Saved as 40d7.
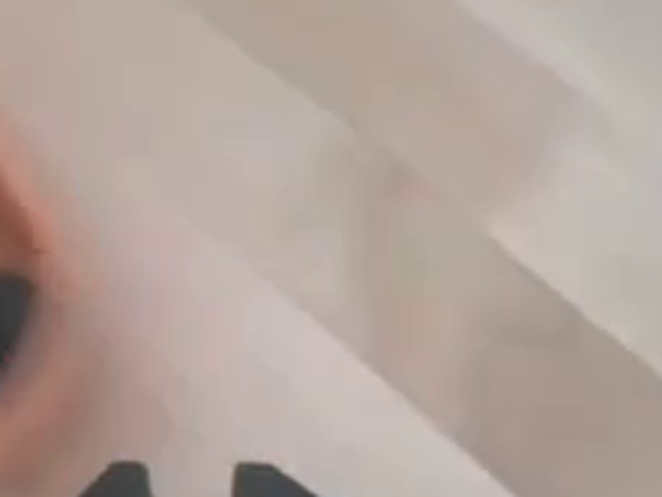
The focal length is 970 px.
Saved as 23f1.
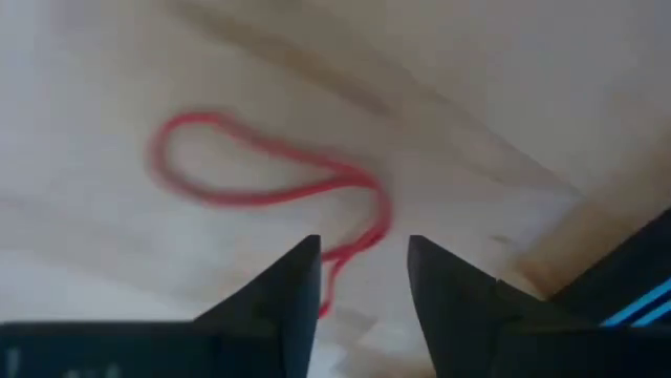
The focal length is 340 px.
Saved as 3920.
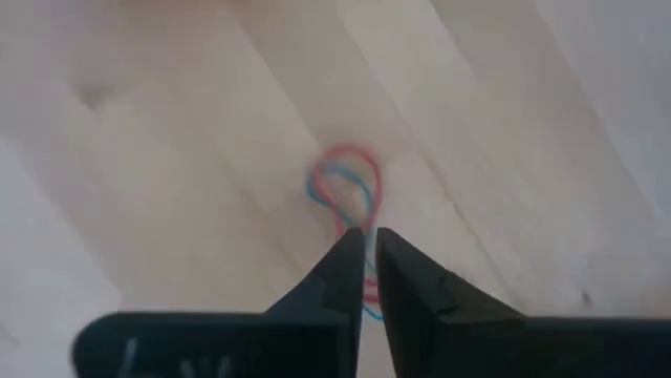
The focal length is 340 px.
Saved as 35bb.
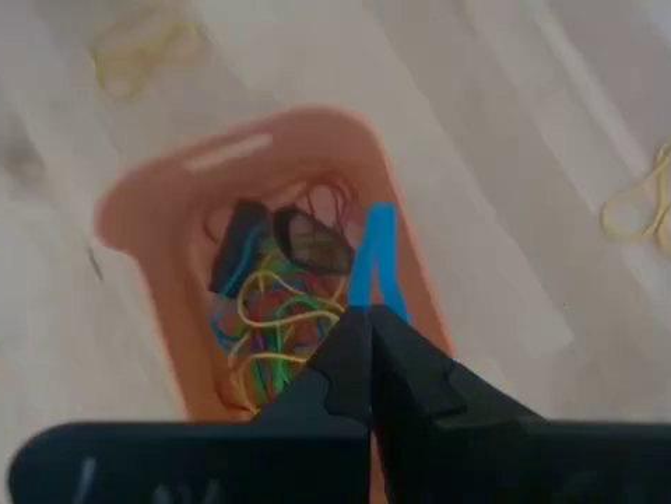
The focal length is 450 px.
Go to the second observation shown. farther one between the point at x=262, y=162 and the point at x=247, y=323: The point at x=262, y=162
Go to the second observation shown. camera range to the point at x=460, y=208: 12.3 cm
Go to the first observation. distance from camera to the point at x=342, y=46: 29.6 cm
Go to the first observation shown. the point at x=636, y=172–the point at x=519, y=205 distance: 3.1 cm
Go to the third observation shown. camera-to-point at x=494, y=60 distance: 18.6 cm
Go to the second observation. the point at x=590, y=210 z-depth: 12.9 cm
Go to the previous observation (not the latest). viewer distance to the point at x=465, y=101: 18.8 cm
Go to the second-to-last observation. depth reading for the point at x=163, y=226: 19.0 cm
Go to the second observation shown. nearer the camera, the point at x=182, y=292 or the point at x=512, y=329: The point at x=512, y=329
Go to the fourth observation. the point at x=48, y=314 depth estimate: 29.1 cm
